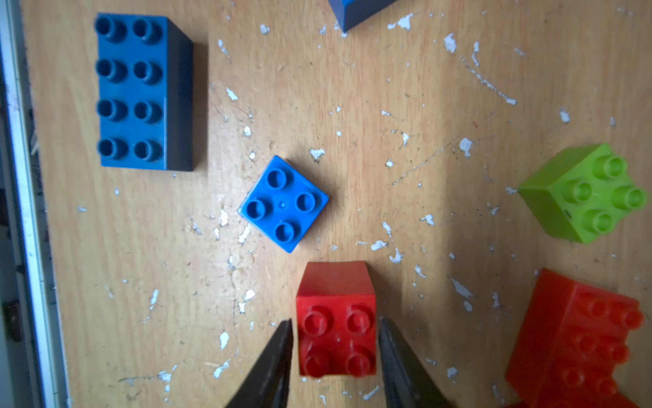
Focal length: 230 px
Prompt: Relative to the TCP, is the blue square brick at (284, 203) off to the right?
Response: no

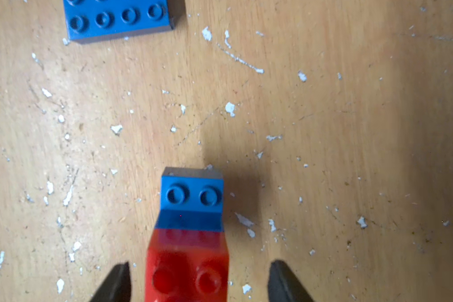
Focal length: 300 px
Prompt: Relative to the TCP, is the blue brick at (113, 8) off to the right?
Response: no

